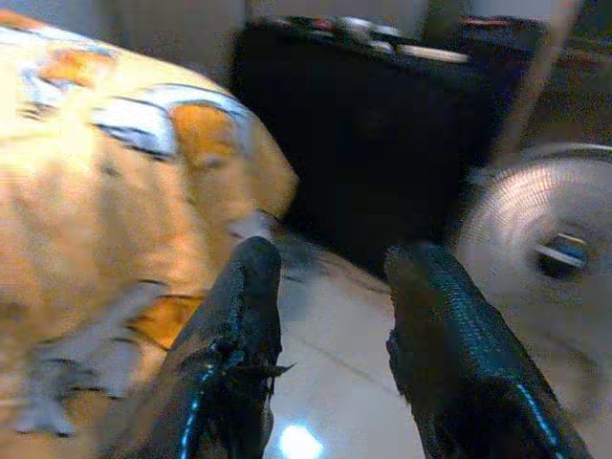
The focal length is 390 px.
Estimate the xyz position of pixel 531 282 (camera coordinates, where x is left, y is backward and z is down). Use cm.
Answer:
(-45.6, -78.2, 11.7)

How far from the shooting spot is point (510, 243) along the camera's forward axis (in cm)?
79.7

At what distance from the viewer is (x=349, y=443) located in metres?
0.76

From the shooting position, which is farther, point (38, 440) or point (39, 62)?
point (39, 62)

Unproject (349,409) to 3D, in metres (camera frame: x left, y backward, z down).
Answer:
(-0.090, -0.806, 0.385)

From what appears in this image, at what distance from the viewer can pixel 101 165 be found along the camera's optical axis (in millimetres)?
477

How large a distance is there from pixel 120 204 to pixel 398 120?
23.53 inches

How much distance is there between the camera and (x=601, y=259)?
710 millimetres

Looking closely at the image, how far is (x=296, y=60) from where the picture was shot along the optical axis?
900 millimetres

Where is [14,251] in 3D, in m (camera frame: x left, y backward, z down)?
(0.319, -0.423, 0.030)

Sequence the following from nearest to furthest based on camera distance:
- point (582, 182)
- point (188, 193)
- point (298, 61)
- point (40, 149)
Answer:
point (40, 149)
point (188, 193)
point (582, 182)
point (298, 61)

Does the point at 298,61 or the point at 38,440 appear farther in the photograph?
the point at 298,61

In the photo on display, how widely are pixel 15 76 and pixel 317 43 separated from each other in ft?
1.90

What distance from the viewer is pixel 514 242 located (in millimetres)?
789

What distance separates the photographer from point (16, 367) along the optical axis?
1.492ft

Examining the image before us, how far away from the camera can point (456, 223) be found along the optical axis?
0.91 m

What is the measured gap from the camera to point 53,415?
49.7 cm

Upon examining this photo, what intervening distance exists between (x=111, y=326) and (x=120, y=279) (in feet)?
0.25

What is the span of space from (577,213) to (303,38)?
0.68m

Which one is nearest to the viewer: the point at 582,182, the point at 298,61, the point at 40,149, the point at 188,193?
the point at 40,149

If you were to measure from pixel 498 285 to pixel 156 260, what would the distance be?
696mm

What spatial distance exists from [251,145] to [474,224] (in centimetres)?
51.2

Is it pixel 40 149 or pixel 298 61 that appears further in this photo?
pixel 298 61
